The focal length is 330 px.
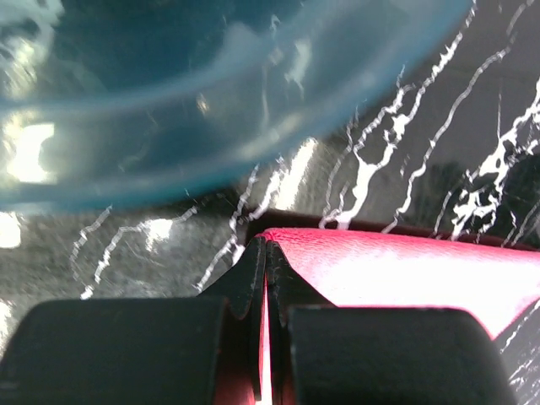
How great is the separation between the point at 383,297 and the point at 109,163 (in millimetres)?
179

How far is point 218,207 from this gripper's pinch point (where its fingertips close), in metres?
0.03

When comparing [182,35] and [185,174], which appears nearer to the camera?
[182,35]

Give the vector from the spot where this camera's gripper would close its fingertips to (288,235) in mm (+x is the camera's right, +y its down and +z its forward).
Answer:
(11, -4, 21)

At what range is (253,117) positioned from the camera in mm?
136

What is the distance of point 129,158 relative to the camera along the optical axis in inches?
4.95

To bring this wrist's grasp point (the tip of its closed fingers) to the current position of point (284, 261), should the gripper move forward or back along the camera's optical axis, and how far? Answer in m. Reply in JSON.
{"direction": "back", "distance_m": 0.040}

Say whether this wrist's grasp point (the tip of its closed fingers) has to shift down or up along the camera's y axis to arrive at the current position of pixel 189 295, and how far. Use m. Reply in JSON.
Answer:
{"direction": "down", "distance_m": 0.027}

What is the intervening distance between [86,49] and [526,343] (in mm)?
531

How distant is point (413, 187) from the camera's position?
19.2cm

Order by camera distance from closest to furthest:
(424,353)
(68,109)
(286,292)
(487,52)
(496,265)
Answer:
(424,353) < (286,292) < (68,109) < (487,52) < (496,265)

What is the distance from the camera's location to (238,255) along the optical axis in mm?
169

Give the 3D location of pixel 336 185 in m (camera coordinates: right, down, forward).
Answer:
(0.033, -0.011, 0.170)

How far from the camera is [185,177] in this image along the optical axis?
0.14m

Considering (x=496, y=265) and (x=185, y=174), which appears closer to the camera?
(x=185, y=174)

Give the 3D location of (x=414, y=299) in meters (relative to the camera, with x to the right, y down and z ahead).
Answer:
(0.100, 0.065, 0.228)

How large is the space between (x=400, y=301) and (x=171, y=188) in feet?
0.56

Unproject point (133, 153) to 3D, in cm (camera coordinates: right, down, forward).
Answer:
(-5.3, -2.0, 12.5)

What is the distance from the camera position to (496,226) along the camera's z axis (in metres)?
0.25

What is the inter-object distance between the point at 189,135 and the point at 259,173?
3.6 centimetres

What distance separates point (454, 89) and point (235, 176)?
0.12 metres

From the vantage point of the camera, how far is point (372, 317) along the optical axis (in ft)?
0.11

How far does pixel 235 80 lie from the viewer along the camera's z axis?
4.96 inches

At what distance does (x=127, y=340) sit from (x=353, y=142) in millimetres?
146

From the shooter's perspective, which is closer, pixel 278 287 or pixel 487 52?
pixel 278 287

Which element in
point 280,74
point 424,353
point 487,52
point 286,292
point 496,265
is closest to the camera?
point 424,353

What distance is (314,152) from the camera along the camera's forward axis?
0.508ft
